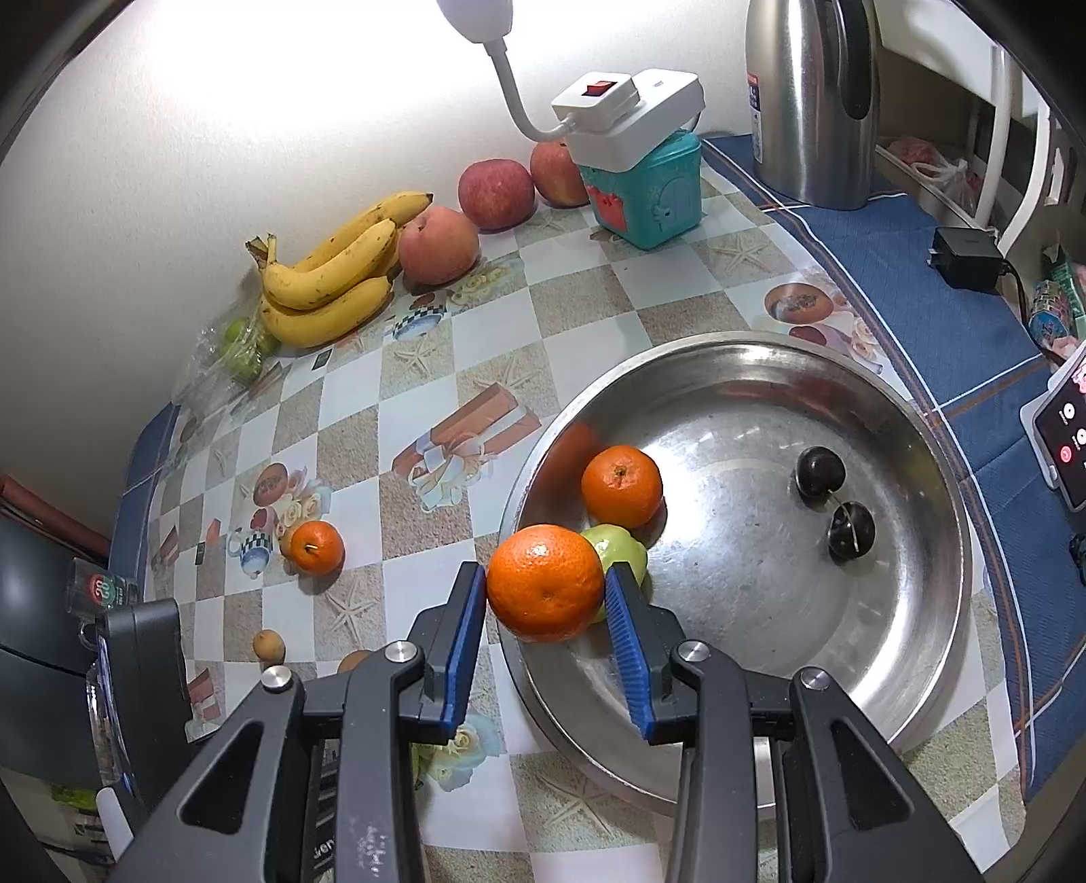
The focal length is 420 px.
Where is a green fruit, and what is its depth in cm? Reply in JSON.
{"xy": [612, 541], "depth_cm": 17.8}
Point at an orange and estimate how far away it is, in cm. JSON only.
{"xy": [544, 577], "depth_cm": 11.4}
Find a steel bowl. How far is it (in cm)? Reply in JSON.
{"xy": [725, 412], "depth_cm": 21.5}
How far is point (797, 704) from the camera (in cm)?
6.1
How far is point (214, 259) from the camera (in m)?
0.37
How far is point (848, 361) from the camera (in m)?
0.17
